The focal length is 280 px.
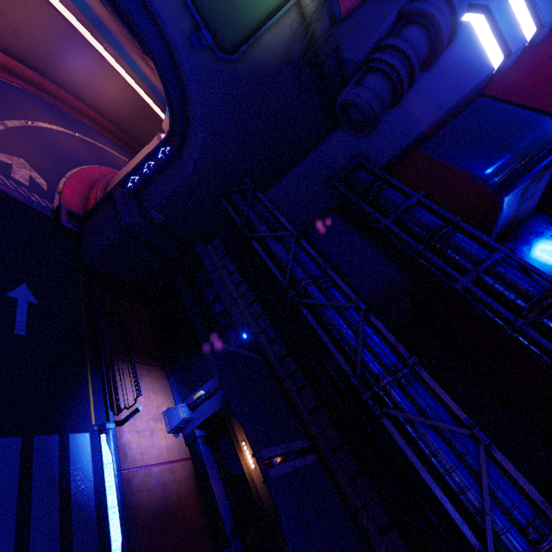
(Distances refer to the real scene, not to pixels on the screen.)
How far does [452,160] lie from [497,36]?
28.2 feet

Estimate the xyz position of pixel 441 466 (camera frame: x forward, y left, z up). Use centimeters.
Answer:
(792, -474, -546)

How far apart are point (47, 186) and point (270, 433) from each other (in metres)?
21.9

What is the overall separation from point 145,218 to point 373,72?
48.3ft

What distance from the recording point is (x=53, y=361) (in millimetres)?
10938

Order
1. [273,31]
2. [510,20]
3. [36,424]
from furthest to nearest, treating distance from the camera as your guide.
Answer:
[510,20]
[273,31]
[36,424]

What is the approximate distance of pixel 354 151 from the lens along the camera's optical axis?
60.7 ft

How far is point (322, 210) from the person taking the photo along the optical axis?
1928 cm

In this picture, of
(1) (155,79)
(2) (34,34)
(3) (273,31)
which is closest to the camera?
(3) (273,31)

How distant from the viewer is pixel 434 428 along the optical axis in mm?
9023

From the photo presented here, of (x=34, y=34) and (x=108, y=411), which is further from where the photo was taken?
(x=34, y=34)

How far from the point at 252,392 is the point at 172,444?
6241mm

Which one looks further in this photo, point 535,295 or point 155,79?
point 155,79

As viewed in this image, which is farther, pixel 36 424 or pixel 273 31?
pixel 273 31

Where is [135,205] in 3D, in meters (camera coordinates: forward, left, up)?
(16.91, 8.59, 4.31)

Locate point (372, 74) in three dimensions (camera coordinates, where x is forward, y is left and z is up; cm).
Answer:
(1408, -491, 1027)

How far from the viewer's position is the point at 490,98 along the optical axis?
18.3m

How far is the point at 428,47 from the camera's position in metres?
14.6

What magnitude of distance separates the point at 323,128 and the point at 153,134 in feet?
142

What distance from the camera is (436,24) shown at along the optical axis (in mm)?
13828

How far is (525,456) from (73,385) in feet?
77.5

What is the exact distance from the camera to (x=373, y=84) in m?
13.9

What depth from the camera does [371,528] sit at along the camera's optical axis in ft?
29.7
